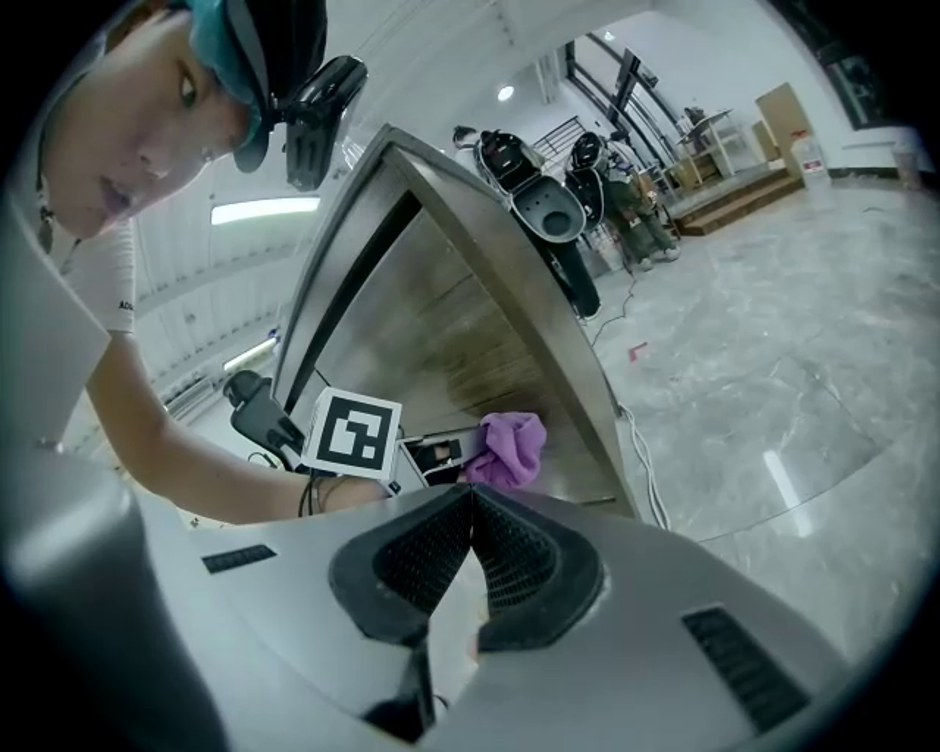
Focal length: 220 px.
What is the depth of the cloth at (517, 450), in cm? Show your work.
Physical size ~ 6.5 cm
Endpoints: (482, 443), (540, 455)
Size in pixels = sqrt((540 - 482)**2 + (455 - 443)**2) = 59 px
Distance = focal length * physical size / size in pixels = 220 * 6.5 / 59 = 24.2 cm
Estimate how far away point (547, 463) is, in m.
0.290
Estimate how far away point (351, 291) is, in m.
0.254
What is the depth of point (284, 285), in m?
2.952
